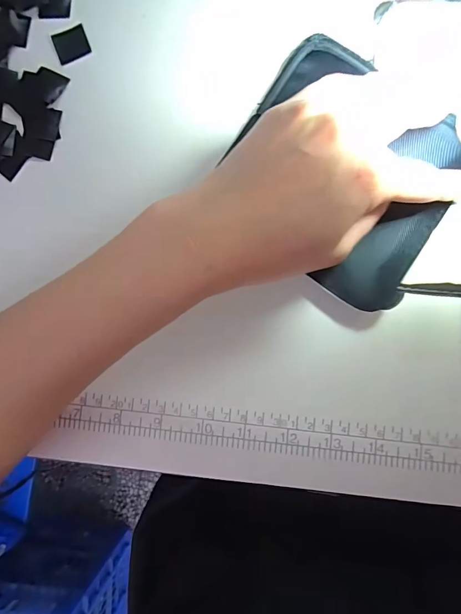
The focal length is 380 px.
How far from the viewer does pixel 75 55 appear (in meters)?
0.253

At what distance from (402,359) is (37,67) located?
0.298 metres

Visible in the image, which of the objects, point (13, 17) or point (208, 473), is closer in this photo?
point (208, 473)

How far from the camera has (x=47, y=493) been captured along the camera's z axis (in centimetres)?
99.5

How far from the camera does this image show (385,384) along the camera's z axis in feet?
0.729

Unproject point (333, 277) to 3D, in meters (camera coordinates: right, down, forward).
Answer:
(0.059, -0.017, 0.217)

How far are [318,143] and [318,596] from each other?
11.26 inches

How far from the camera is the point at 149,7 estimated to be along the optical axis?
0.830 feet

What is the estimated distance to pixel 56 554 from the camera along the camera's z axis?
86.8cm

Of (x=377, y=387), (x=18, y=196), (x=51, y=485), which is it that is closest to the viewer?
(x=377, y=387)

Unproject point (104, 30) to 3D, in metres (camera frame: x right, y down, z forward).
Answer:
(-0.083, -0.183, 0.252)

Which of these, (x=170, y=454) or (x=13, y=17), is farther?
(x=13, y=17)

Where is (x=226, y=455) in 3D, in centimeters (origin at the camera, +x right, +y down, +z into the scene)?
(-0.2, 8.8, 22.5)

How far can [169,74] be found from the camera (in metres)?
0.256

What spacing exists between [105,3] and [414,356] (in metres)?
0.300

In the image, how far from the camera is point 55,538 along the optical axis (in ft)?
3.135

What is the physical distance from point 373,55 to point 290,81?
0.175 feet

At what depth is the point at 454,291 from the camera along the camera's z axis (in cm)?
22.2

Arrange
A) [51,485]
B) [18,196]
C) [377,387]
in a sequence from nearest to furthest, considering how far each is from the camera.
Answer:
[377,387]
[18,196]
[51,485]

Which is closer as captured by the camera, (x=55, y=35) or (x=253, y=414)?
(x=253, y=414)

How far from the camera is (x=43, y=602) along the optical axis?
2.265 feet

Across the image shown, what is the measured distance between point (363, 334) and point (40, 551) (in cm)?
101.6

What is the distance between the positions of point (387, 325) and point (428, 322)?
0.076 ft
